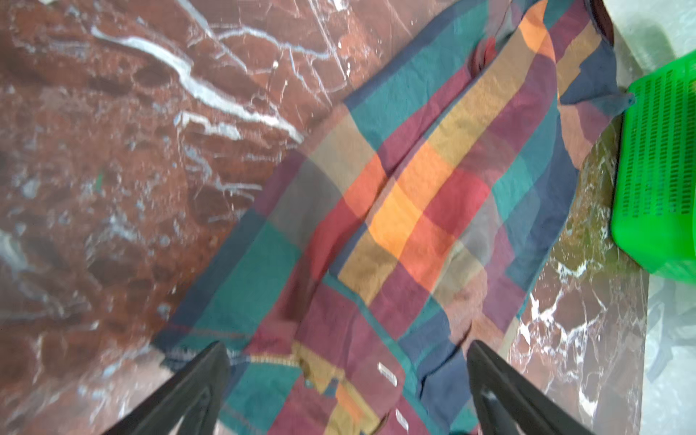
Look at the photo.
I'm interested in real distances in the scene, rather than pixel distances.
the spot at pixel <176, 125> distance from the spot at pixel <315, 205>: 4 in
depth of the spot at pixel <315, 205>: 7 in
the spot at pixel <187, 63> z-depth: 6 in
far object the spot at pixel <406, 204> vs the spot at pixel <176, 125>: The spot at pixel <406, 204>
